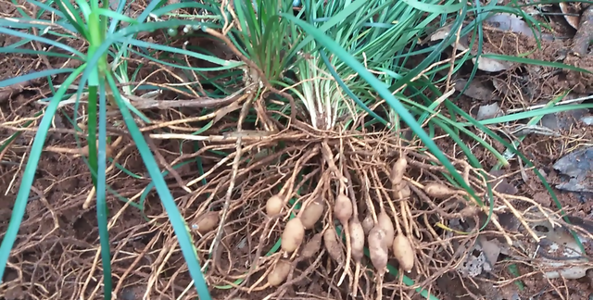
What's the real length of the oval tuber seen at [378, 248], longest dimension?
25 mm
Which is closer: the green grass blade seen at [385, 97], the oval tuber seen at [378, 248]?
the green grass blade
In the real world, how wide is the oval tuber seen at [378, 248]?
9 mm
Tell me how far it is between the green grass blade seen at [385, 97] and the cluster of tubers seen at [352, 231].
94 mm
